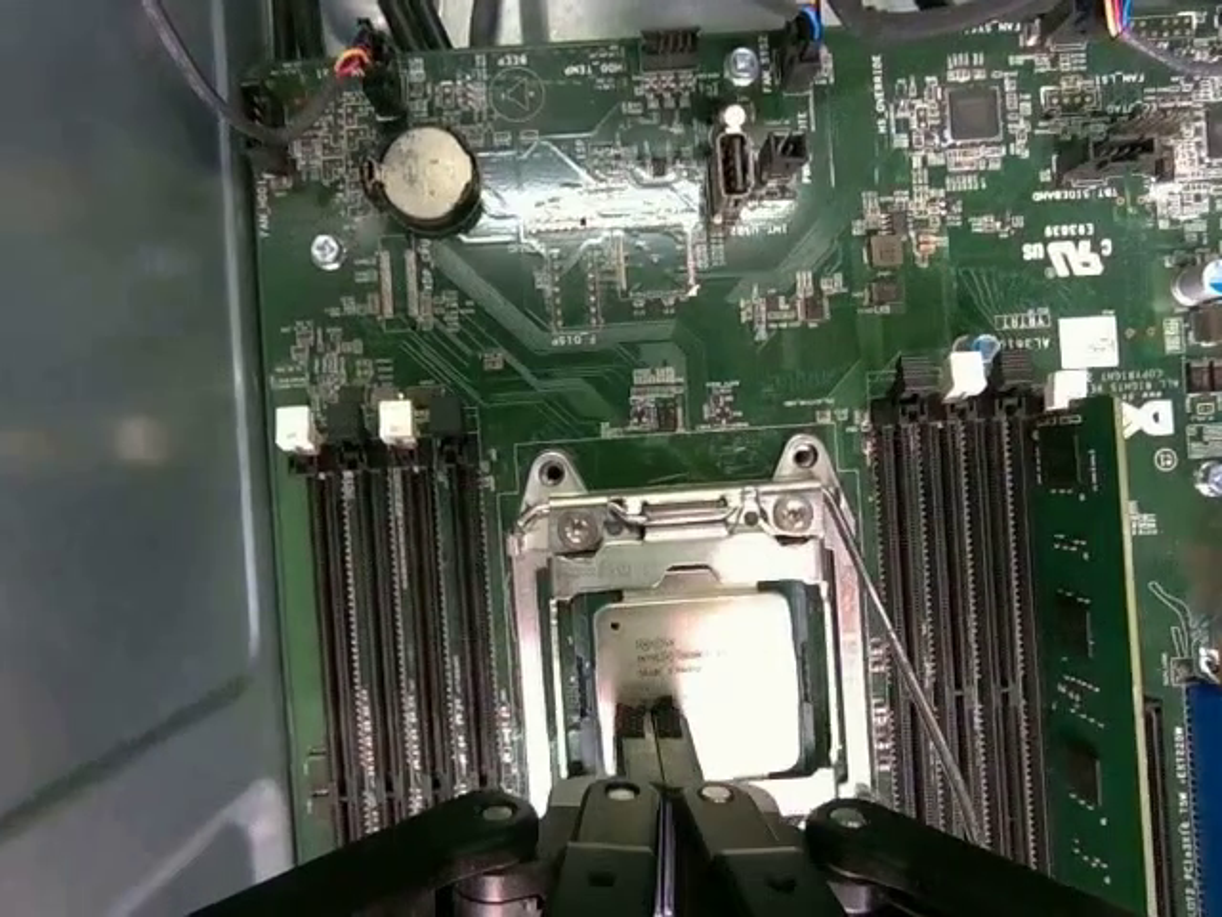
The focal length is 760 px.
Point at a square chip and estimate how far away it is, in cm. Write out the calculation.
Location: (974, 106)
Endpoints: (974, 86), (974, 142)
Apparent span = 142 - 86 = 56 px
Actual span ~ 1.2 cm
Depth = focal length * actual span / apparent span = 760 * 1.2 / 56 = 16.3 cm
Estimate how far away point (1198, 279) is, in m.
0.164
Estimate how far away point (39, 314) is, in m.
0.103
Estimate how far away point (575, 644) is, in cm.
16.3
